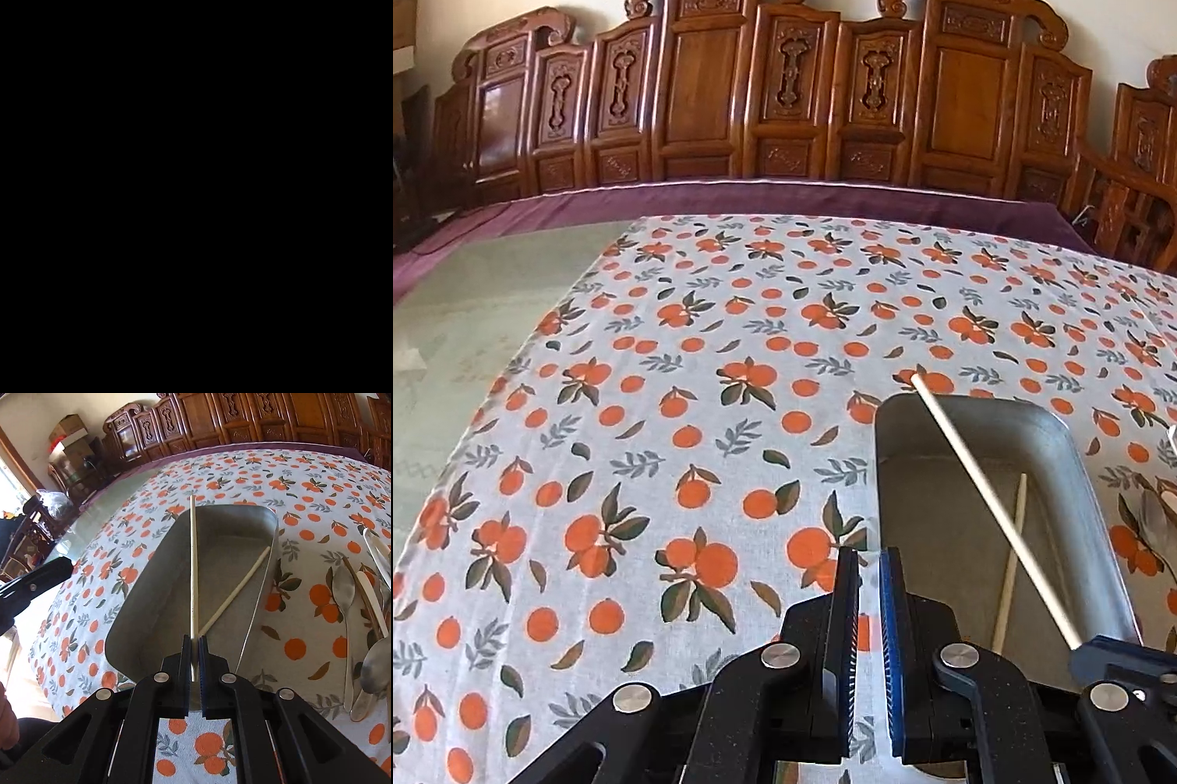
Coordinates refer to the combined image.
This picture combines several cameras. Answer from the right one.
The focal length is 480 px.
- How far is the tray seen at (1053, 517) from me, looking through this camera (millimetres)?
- 256mm
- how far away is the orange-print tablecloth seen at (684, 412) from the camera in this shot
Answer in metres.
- 0.348m
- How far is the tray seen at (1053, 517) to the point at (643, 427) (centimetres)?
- 28.6cm
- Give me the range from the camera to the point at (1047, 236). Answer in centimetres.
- 94.8cm
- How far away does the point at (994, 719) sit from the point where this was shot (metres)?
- 0.053m
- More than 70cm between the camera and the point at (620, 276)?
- no
